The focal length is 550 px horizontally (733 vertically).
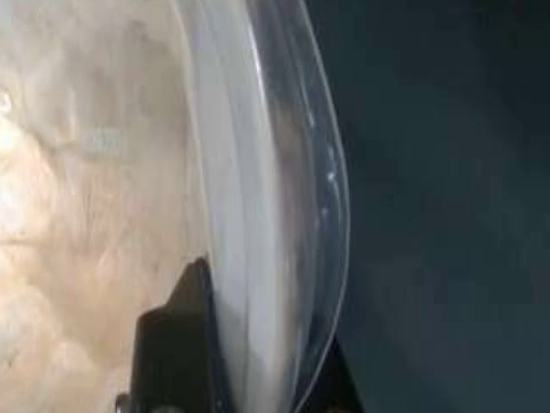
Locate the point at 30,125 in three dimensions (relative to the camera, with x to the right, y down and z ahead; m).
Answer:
(-0.079, -0.020, 0.171)

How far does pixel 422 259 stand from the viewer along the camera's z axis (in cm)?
17.1

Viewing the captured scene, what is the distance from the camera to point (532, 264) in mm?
154

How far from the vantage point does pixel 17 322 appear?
6.59 inches

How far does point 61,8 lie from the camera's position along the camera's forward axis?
0.521 ft

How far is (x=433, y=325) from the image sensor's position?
0.16m

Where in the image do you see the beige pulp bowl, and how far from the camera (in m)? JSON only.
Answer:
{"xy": [85, 208], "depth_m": 0.169}

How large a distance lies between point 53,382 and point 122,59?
0.255 feet

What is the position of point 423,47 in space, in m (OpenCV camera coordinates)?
(0.047, -0.038, 0.196)

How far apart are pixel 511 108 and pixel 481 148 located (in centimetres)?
1.1

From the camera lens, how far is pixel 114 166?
0.547 ft

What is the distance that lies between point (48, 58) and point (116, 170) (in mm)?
33

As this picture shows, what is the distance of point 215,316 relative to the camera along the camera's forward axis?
0.12 meters

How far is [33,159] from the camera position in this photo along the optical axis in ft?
0.56

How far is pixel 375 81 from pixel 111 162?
93 millimetres
